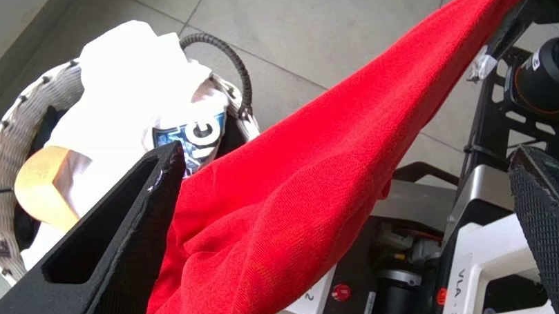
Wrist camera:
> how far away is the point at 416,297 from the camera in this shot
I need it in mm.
760 millimeters
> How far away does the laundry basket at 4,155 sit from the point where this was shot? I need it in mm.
598 millimeters
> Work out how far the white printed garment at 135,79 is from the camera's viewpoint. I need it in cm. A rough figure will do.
64 centimeters
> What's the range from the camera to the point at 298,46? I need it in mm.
1170 millimeters
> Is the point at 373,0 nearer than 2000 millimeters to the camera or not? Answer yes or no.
yes
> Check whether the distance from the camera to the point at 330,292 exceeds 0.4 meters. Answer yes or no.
yes
